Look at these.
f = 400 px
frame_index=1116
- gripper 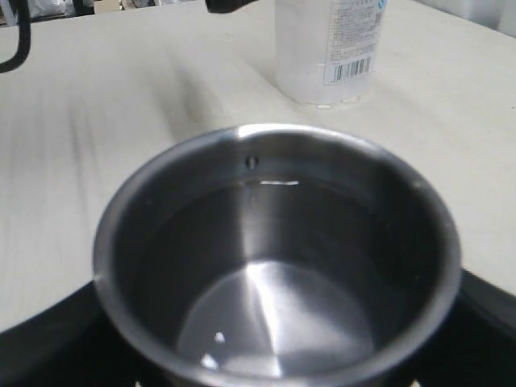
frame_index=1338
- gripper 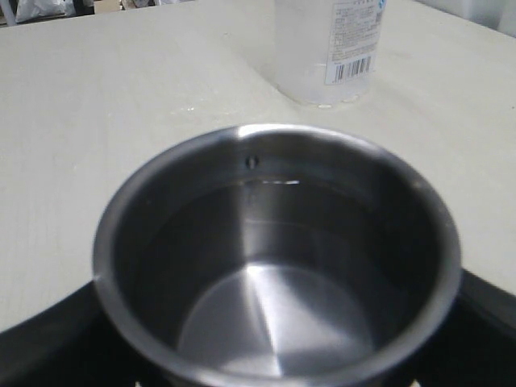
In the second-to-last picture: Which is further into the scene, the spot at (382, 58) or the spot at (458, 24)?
The spot at (458, 24).

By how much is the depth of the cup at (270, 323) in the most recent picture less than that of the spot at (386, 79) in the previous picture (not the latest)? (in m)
0.244 m.

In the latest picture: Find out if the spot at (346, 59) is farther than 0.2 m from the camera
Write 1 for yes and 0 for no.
1

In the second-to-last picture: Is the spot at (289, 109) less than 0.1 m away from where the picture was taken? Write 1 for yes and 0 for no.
0

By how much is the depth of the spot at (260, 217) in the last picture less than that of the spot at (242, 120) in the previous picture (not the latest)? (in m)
0.196 m.

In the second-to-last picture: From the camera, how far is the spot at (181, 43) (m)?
0.447 m.

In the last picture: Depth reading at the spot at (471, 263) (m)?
0.206 m.

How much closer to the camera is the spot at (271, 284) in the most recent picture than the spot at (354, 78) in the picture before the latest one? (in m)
0.204 m.

